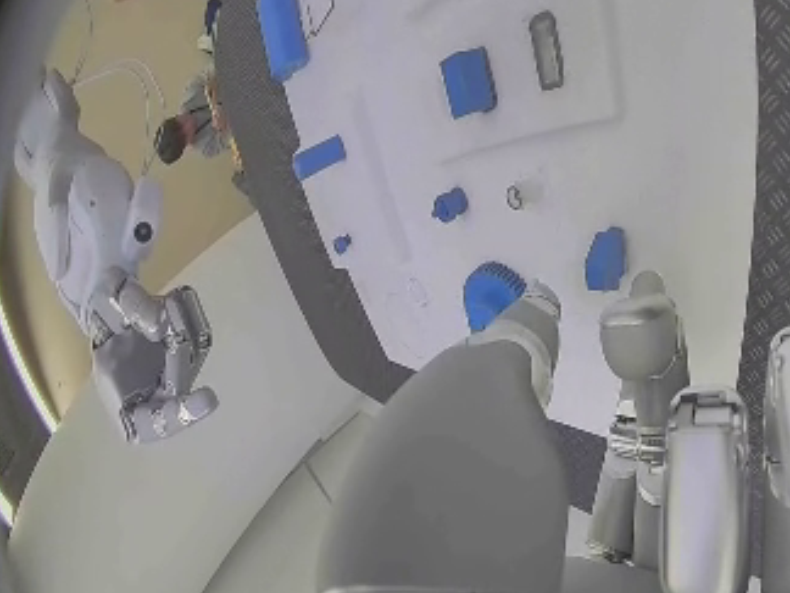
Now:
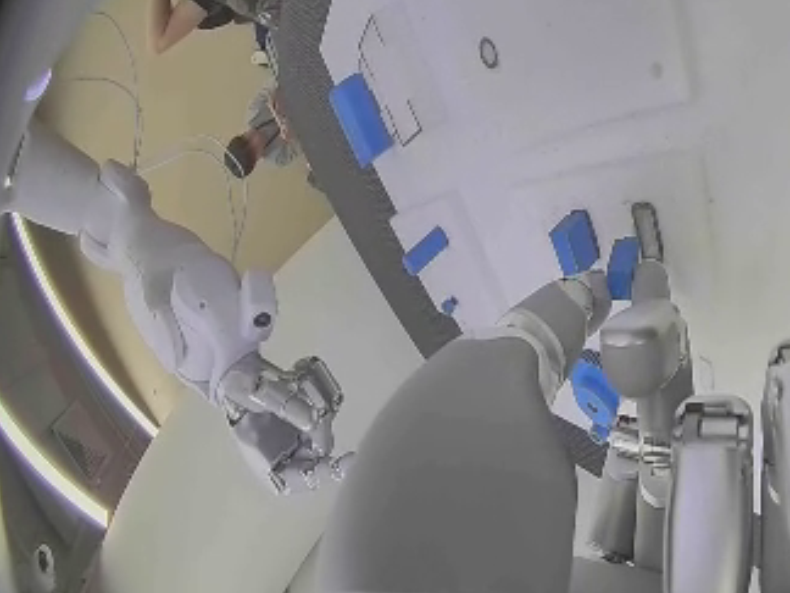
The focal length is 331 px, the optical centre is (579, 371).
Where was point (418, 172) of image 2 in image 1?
[327, 80]
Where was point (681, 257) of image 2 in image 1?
[584, 76]
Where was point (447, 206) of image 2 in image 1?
[349, 109]
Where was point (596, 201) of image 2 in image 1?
[494, 36]
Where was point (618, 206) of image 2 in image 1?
[517, 27]
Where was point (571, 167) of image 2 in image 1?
[473, 7]
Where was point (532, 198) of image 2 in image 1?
[431, 62]
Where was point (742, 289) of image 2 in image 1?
[655, 108]
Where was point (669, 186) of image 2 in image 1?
out of view
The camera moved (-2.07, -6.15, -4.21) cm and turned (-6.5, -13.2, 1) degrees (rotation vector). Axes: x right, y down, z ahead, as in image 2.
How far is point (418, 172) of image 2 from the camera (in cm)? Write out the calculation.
Same point in image 1: (327, 80)
Lens distortion: too large to triangulate
Depth by eye ≈ 23.2 cm
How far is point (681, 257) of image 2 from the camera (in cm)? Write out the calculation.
Same point in image 1: (584, 76)
Lens distortion: too large to triangulate
Depth by eye ≈ 13.5 cm
